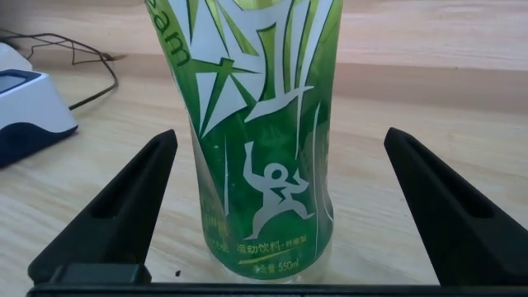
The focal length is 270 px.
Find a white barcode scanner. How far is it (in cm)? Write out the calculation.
Location: (37, 120)
Edge pixels: (38, 73), (38, 151)
Span in the image = 151 - 73 = 78 px
Real span: about 7.9 cm
Distance = focal length * real span / span in the image = 270 * 7.9 / 78 = 27.3 cm
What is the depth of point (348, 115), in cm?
26.8
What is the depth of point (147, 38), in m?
0.575
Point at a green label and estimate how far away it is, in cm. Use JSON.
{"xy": [257, 222], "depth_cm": 10.3}
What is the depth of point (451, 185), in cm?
8.6
